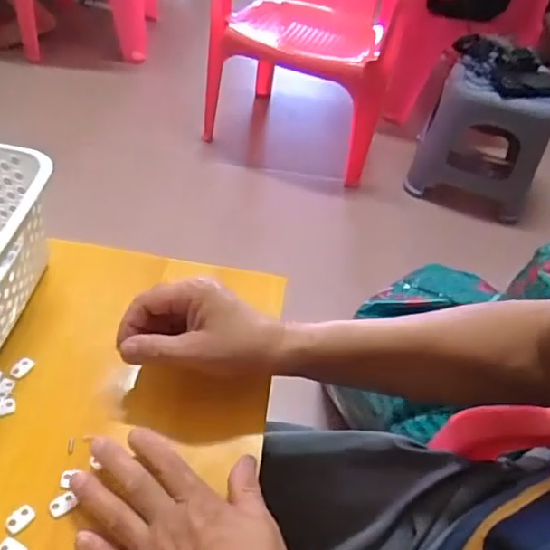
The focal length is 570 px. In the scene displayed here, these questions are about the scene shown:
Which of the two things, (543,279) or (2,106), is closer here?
(543,279)

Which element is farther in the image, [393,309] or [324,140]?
[324,140]

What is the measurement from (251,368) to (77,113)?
1.584 meters

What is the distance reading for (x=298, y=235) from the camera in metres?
1.591

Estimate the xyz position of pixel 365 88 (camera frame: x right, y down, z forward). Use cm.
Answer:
(21.3, -44.8, 138.9)

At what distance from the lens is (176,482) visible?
38.3cm

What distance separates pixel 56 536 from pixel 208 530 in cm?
11.5

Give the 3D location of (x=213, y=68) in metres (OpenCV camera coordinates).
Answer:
(-0.148, -0.486, 1.347)

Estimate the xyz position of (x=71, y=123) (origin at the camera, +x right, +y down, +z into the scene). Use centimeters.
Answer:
(-65.9, -48.6, 181.3)

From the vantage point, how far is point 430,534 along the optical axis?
47.4cm

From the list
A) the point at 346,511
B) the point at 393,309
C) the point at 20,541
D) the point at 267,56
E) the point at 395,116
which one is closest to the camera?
the point at 20,541

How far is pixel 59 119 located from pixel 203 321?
1.605 m

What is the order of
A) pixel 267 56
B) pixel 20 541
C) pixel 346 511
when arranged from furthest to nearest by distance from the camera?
1. pixel 267 56
2. pixel 346 511
3. pixel 20 541

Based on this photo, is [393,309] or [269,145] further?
[269,145]

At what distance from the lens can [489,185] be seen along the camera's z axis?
1435 mm

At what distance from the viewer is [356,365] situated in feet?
1.473

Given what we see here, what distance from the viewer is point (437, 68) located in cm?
159.0

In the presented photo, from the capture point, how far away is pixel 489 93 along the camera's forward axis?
52.42 inches

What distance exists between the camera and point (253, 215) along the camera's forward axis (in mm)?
1574

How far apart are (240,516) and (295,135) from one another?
156.9 cm

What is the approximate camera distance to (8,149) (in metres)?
0.480

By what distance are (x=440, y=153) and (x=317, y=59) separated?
0.375 m

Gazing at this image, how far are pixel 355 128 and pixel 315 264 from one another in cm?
39.5
